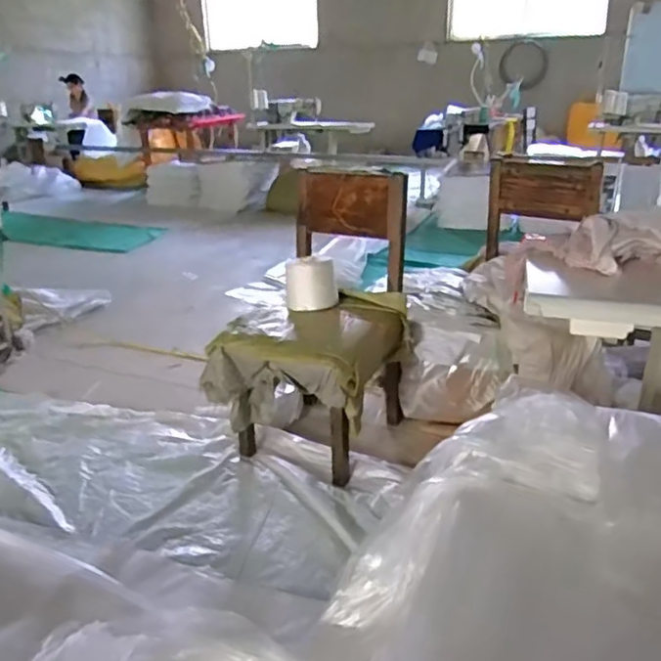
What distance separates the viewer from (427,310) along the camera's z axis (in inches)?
67.24

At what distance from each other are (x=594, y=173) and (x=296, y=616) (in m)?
1.440

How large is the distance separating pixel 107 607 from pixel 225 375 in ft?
2.015

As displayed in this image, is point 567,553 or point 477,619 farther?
point 567,553

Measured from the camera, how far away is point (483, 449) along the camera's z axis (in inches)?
42.69

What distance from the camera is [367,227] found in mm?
1773

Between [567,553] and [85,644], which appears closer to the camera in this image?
[567,553]

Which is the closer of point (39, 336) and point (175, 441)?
point (175, 441)

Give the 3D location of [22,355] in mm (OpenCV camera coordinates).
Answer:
(-1221, 99, 2444)

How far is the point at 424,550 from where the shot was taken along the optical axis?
3.333 ft

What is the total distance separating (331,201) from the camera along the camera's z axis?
1810mm

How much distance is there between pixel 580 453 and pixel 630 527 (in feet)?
0.480

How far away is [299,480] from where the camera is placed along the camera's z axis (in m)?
1.677

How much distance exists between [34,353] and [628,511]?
2250 mm

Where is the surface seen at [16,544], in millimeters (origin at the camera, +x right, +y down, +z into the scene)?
(-750, 510, 1474)

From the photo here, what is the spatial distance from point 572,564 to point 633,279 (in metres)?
0.605

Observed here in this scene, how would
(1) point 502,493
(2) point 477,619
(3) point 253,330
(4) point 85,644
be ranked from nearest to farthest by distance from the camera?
1. (2) point 477,619
2. (1) point 502,493
3. (4) point 85,644
4. (3) point 253,330

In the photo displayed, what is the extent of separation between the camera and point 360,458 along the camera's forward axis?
171.4 cm

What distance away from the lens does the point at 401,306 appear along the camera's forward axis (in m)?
1.735

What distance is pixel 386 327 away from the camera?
1.683 meters

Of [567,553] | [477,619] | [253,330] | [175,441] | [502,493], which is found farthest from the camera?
[175,441]

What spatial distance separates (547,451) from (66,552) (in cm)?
110.6

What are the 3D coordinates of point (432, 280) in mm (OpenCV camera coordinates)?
(322, -159, 1949)
